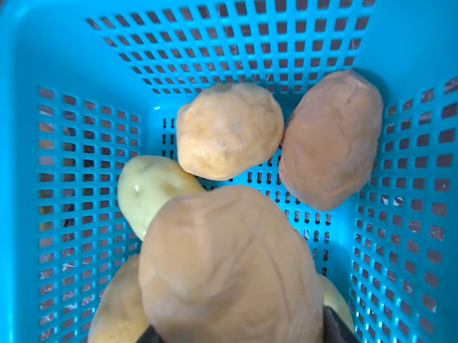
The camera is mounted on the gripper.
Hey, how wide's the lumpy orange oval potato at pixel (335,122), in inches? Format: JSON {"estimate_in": 2.3}
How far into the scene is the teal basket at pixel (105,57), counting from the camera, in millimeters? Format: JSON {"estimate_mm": 163}
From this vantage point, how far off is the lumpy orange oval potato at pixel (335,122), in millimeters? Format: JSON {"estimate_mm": 134}
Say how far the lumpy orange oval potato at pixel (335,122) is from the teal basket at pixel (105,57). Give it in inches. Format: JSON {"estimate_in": 6.7}
